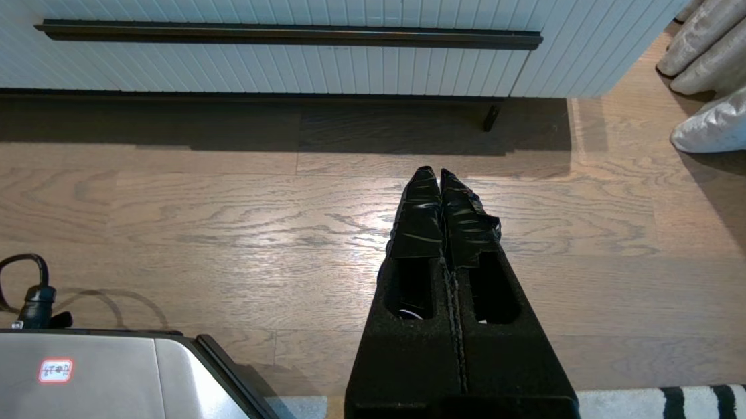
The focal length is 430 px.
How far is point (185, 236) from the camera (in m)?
0.720
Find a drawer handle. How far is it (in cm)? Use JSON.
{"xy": [288, 33], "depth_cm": 51.3}
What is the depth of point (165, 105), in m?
0.788
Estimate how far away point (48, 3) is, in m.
0.484
